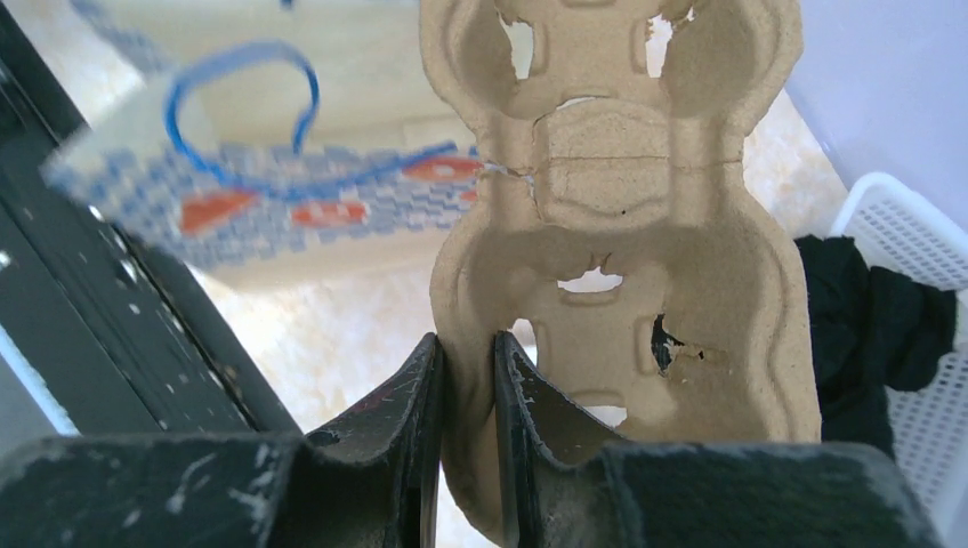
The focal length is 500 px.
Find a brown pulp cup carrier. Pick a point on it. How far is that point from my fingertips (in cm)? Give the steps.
Where the fingertips would meet: at (471, 345), depth ~ 14.9 cm
Brown pulp cup carrier: at (616, 196), depth ~ 13.2 cm
Ahead = object depth - fingertip depth = 13.2 - 14.9 = -1.7 cm
Right of the fingertips ~ 3.9 cm
Down from the fingertips ~ -4.2 cm
Distance = sqrt(ahead**2 + right**2 + down**2) = sqrt((-1.7)**2 + 3.9**2 + (-4.2)**2) = 6.0 cm
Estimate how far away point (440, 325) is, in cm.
13.2
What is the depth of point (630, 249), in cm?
14.7
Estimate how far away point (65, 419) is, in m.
0.429
